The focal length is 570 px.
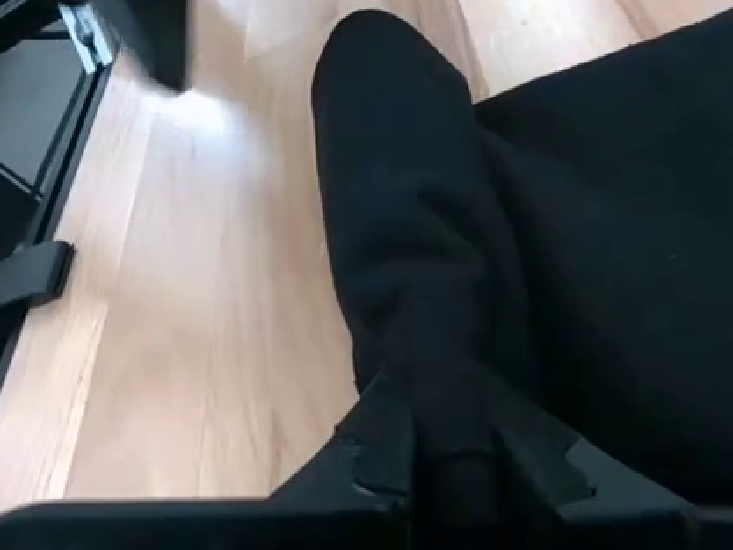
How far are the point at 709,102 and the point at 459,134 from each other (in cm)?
5.8

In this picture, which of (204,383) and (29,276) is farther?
(29,276)

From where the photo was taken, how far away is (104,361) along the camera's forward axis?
7.22 inches

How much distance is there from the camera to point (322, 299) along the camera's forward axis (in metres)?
0.154

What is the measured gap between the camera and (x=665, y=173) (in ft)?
0.409

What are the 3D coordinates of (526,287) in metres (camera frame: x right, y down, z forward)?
(0.035, 0.003, 0.124)

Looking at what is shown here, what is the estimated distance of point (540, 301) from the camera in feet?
0.399

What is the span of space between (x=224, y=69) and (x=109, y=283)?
105mm

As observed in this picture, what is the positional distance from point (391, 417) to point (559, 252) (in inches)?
2.58

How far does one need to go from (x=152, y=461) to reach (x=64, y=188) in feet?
0.526

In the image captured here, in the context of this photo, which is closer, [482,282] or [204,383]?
[482,282]

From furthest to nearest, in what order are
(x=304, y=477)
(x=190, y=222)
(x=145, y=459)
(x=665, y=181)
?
(x=190, y=222) > (x=145, y=459) > (x=665, y=181) > (x=304, y=477)

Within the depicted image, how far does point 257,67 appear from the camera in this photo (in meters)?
0.234

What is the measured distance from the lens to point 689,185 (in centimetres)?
12.1

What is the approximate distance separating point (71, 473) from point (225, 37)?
0.630 feet

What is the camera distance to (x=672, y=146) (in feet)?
0.418

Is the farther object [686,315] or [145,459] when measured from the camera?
[145,459]

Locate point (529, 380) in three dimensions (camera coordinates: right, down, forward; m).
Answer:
(0.032, 0.020, 0.110)

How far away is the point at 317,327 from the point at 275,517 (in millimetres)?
115

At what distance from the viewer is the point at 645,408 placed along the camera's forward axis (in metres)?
0.102

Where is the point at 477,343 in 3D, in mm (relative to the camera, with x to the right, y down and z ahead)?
(21, 13, 108)

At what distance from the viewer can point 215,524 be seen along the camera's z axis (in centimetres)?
3.5

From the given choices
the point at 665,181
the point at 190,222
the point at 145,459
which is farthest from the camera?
the point at 190,222
